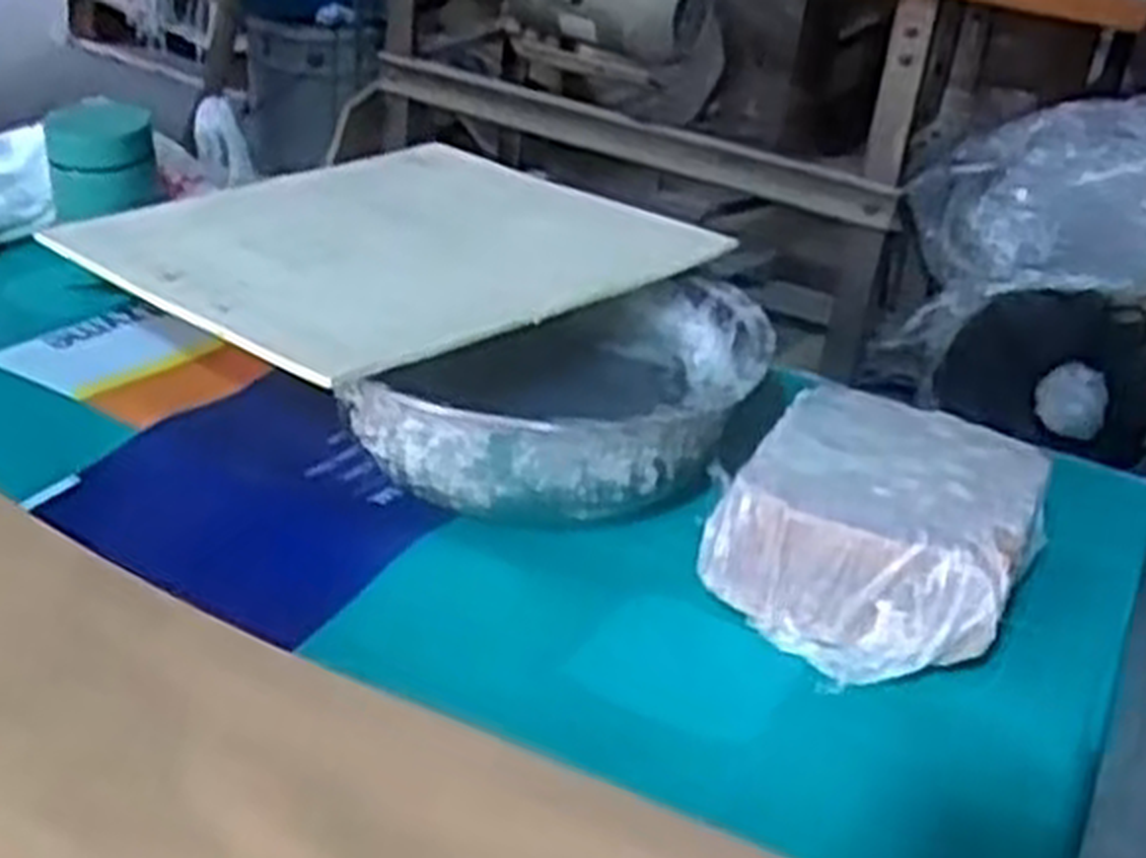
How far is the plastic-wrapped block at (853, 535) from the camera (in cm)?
59.3
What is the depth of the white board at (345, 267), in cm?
70.8
